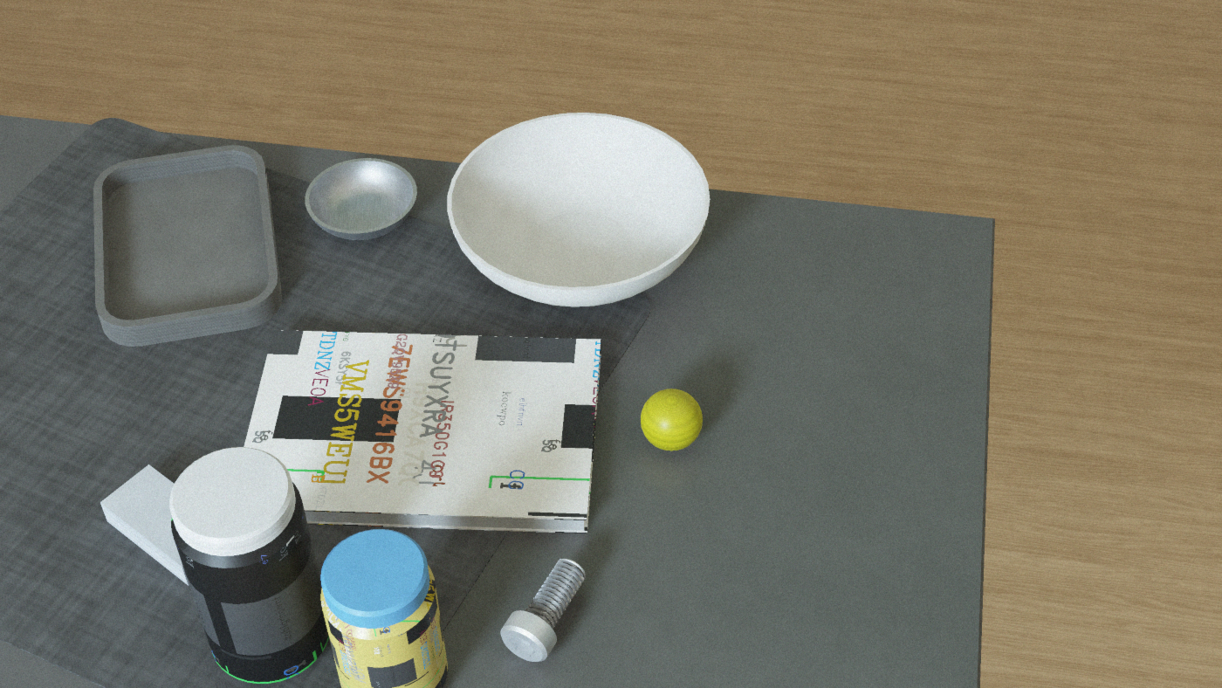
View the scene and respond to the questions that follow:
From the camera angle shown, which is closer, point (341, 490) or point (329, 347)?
point (341, 490)

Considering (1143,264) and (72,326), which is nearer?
(72,326)

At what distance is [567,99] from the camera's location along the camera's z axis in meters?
2.37

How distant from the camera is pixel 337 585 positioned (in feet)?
3.02

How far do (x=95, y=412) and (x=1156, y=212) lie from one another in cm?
148.9

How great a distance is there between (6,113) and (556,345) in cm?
147.2

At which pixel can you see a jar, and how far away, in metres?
(250, 563), 0.913 metres

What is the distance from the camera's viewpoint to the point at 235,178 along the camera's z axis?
1.30 m

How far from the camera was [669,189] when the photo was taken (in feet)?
4.11

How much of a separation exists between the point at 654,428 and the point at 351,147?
4.285 feet

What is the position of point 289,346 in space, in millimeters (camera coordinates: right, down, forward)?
(-216, 1, 1164)

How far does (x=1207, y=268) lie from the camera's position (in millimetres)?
2125

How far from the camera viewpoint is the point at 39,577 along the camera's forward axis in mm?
1055

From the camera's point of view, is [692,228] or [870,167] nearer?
[692,228]

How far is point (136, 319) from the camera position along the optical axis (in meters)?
1.20

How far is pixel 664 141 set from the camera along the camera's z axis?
1250 millimetres

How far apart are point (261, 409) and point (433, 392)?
11.2 cm

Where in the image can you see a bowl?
(361, 198)

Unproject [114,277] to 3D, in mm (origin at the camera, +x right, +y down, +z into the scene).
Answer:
(-352, -47, 1228)
